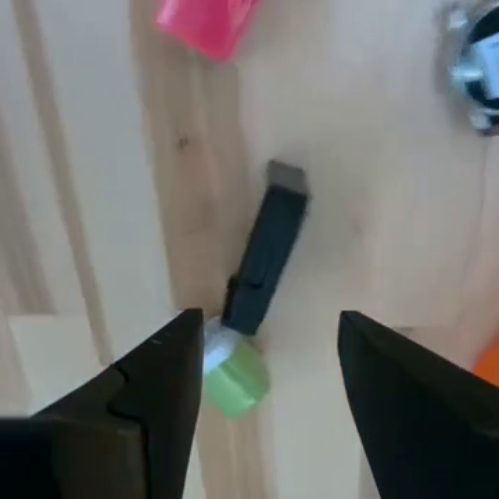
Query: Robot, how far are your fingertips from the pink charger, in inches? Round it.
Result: 4 in
